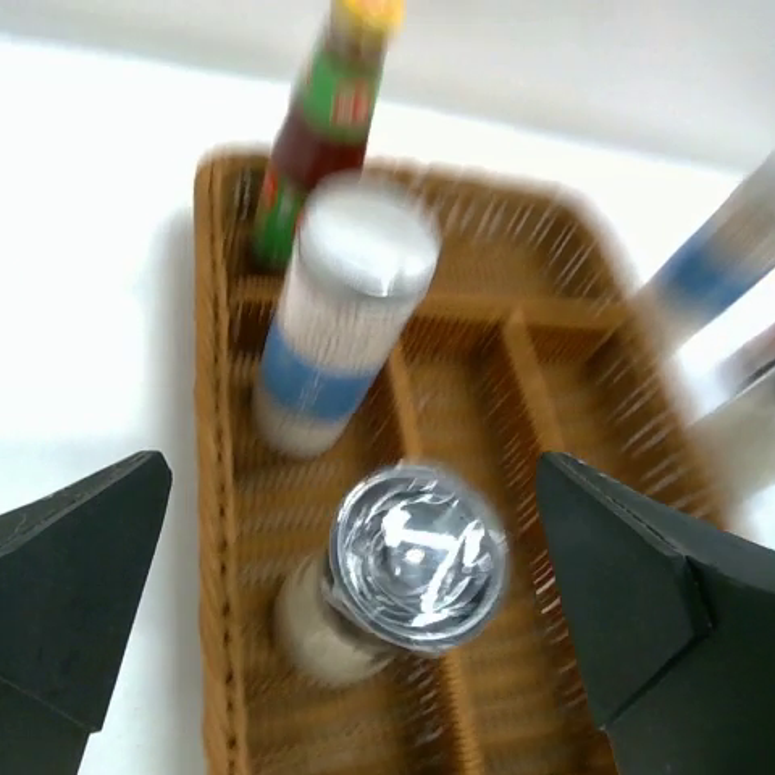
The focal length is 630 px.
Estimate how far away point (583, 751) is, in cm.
32.1
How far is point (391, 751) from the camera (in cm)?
29.8
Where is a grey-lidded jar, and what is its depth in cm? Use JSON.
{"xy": [417, 557], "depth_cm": 21.0}
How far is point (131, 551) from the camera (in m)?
0.130
